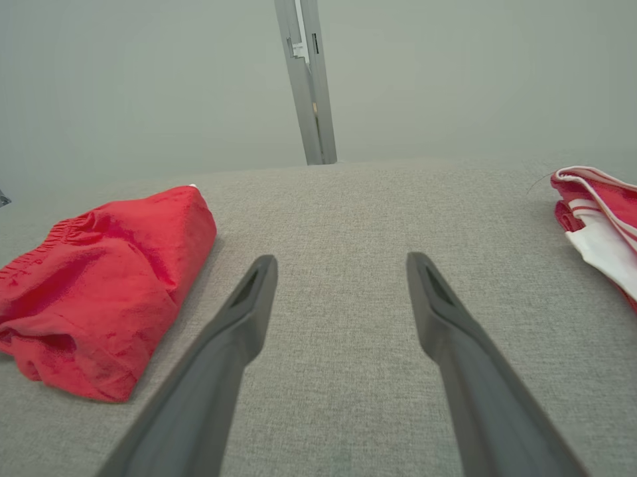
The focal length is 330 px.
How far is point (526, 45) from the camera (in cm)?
57.8
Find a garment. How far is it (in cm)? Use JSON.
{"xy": [98, 285], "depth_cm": 20.9}
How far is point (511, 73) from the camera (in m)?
0.608
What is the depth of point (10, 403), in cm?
20.4
